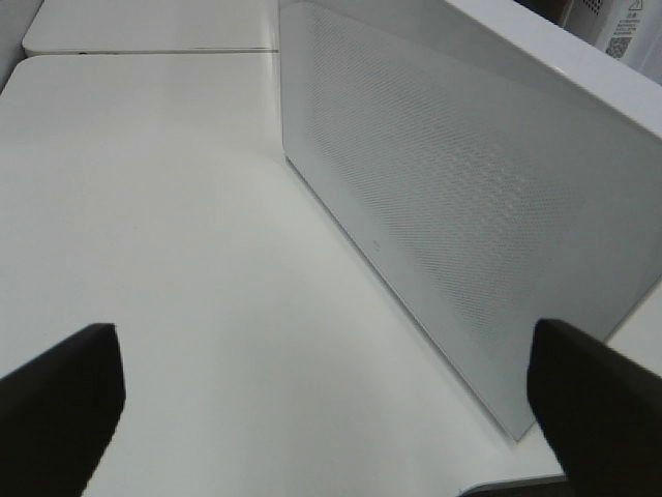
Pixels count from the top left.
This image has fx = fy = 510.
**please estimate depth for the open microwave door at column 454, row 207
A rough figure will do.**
13 inches

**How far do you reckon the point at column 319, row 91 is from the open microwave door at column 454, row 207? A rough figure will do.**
7 inches

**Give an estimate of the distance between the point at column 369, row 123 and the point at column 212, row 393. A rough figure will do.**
9 inches

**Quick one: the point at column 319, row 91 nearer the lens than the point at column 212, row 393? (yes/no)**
no

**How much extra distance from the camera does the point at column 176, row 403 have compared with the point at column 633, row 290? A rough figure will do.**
5 inches

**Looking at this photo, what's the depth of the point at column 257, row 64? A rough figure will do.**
27 inches

